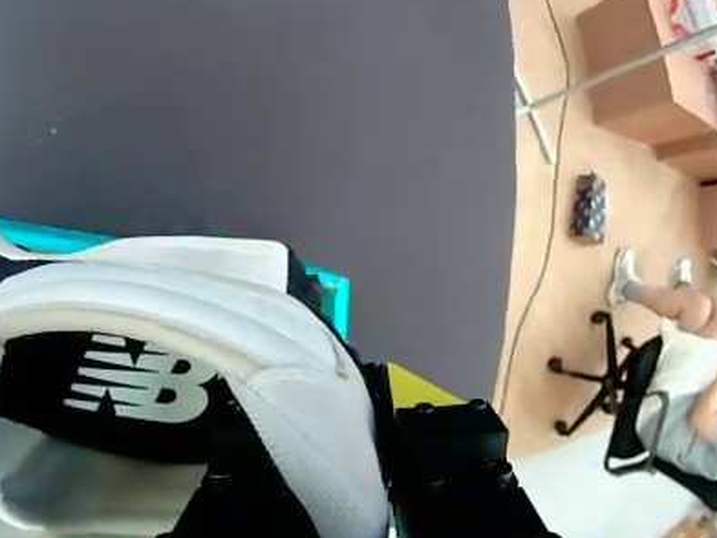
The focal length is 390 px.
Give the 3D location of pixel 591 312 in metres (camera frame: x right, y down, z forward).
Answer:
(1.011, 0.218, 1.468)

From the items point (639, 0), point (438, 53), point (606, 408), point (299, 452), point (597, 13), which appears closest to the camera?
point (299, 452)

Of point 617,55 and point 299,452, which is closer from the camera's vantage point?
point 299,452

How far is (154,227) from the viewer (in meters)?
0.33

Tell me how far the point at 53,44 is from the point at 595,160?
1.82m

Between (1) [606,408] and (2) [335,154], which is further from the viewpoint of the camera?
(1) [606,408]

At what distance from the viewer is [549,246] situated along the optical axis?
1.37 meters

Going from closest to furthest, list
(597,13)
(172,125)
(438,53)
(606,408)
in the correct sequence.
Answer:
1. (172,125)
2. (438,53)
3. (597,13)
4. (606,408)

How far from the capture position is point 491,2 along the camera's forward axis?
0.41 metres

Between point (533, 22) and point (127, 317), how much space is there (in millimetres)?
1793

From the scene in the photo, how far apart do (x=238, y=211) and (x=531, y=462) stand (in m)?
1.68

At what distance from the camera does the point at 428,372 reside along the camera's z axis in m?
0.41

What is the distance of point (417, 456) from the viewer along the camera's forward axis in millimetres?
76

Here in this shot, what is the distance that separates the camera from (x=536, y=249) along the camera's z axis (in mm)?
1356

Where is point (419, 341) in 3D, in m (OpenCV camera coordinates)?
(0.065, 0.078, 0.408)

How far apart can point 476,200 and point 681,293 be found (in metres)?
1.40

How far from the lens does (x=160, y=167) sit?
32.4 cm

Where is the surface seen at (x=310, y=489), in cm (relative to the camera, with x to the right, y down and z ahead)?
(-1.0, 4.4, 6.8)

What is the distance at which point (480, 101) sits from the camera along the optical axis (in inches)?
16.12

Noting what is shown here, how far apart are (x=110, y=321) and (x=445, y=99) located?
0.41m

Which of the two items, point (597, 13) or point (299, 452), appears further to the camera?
point (597, 13)

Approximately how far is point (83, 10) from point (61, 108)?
0.12 meters

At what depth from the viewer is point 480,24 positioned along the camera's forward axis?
40.4 cm
